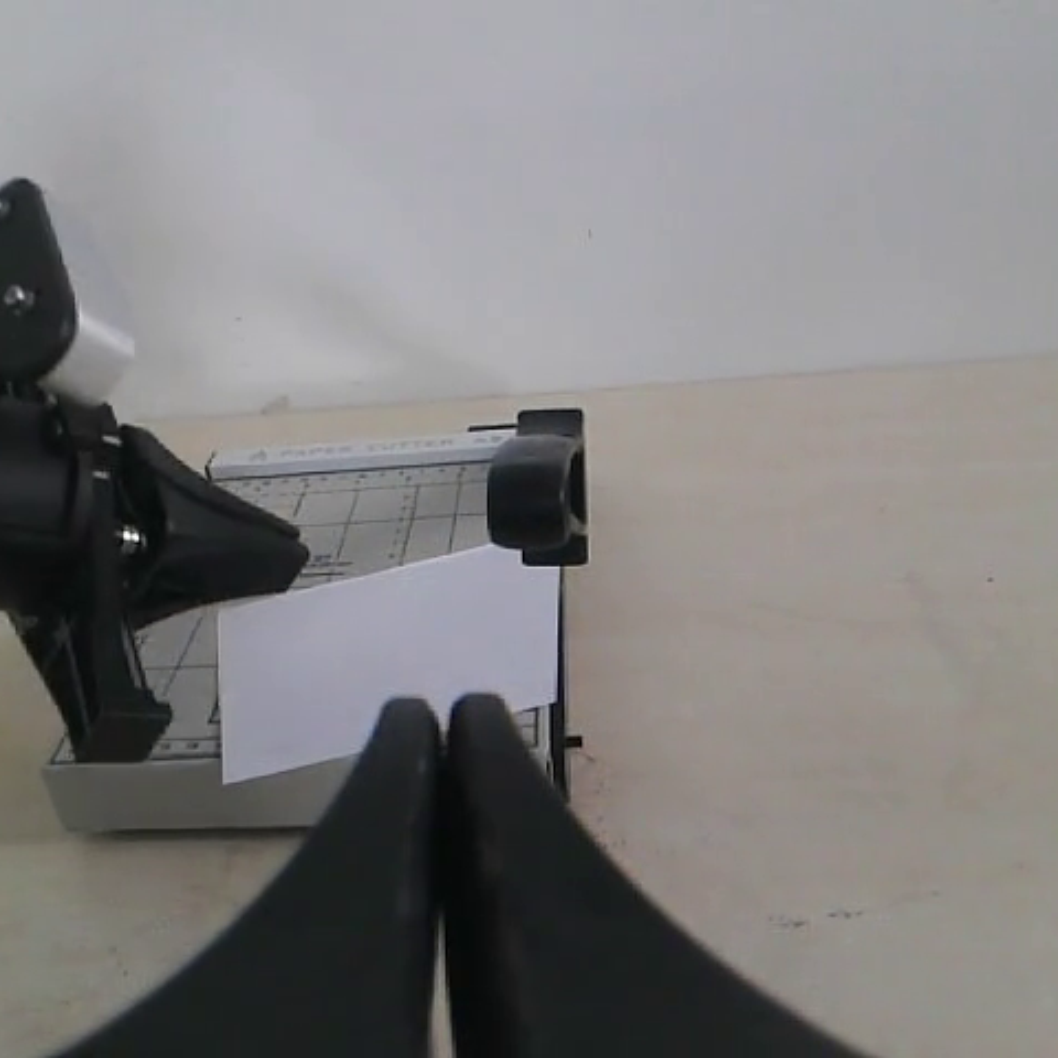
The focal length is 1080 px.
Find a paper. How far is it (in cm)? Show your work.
Position in the image: (439, 629)
Opposite edges: (219, 697), (557, 618)
Span in the image = √((557 − 219)² + (697 − 618)²) = 347 px
Physical span ≈ 13.0 cm
Depth = focal length × physical span ÷ span in the image = 1080 × 13.0 ÷ 347 = 40.5 cm
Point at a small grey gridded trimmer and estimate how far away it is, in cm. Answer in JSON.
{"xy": [375, 505], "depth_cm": 51.8}
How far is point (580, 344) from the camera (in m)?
0.677
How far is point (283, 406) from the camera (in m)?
0.726
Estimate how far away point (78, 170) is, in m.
0.656
